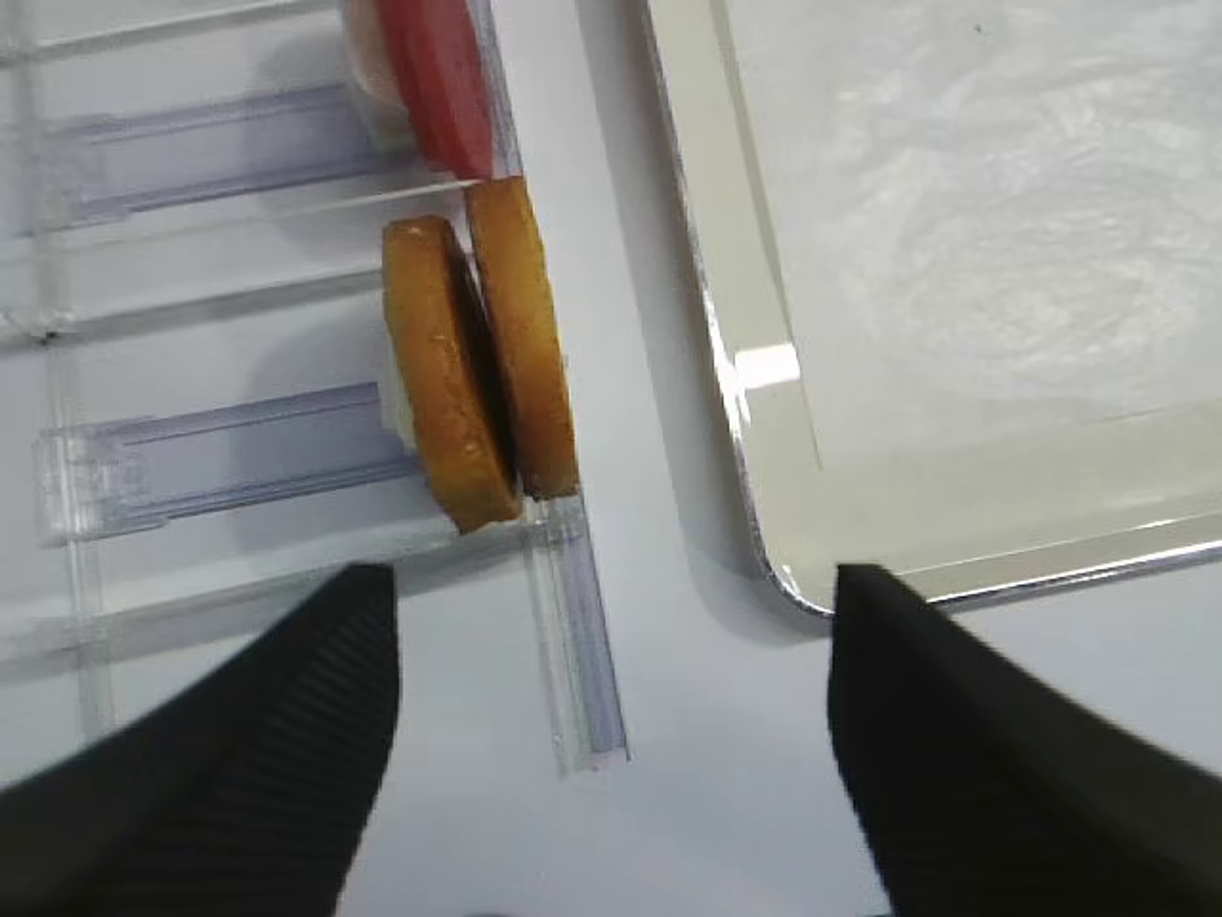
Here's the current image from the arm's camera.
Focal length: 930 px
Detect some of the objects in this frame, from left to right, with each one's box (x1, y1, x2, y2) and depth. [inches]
clear acrylic rack: [0, 0, 626, 783]; 13.5 in
beige tray: [645, 0, 1222, 613]; 13.2 in

